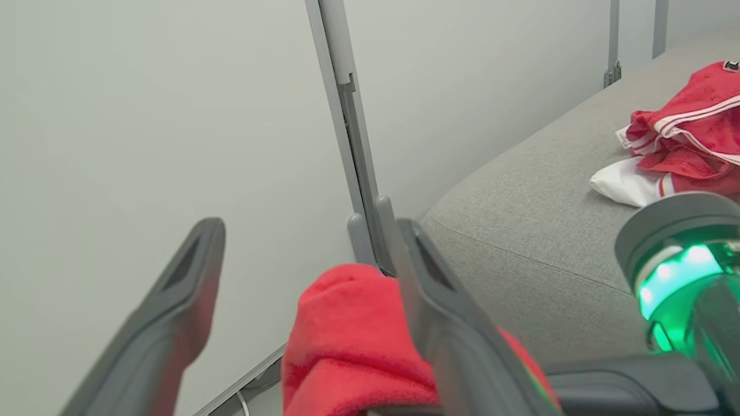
distance from the light-grey sofa @ <534, 223> to the cloth @ <330, 391> - 458 mm
estimated depth of the cloth @ <330, 391> - 110 mm
viewer distance to the light-grey sofa @ <534, 223> - 521 mm
measured distance the surface at <347, 34> to the surface at <11, 13> - 486 mm
